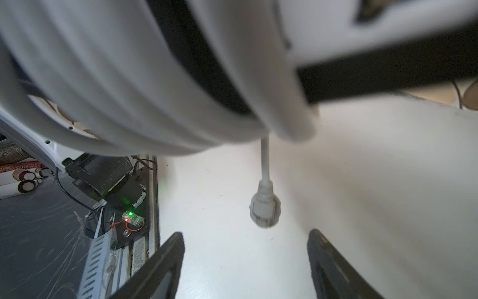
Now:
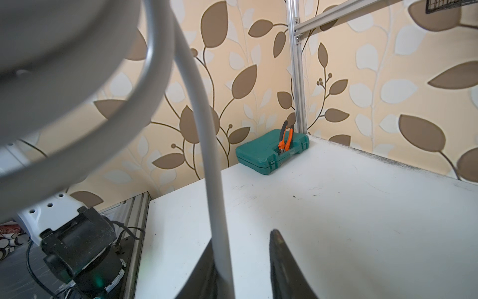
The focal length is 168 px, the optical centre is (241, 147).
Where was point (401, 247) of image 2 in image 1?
[389, 167]
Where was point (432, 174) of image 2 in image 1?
[436, 104]
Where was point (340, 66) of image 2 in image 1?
out of view
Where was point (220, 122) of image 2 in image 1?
hidden
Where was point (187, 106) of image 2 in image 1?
hidden
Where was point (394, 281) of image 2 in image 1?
[377, 193]
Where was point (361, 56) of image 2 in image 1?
out of view
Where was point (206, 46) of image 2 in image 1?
out of view
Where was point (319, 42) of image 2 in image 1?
out of view
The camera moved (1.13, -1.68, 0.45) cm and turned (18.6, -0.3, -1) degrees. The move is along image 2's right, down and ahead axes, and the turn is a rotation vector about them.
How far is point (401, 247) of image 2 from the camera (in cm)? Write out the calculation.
Match in image 1: (389, 167)
Lens distortion: small, but non-square pixels can throw off triangulation
Depth ≈ 28.4 cm
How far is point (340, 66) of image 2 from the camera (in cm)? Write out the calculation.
Match in image 1: out of view, so can't triangulate
Depth ≈ 56.7 cm
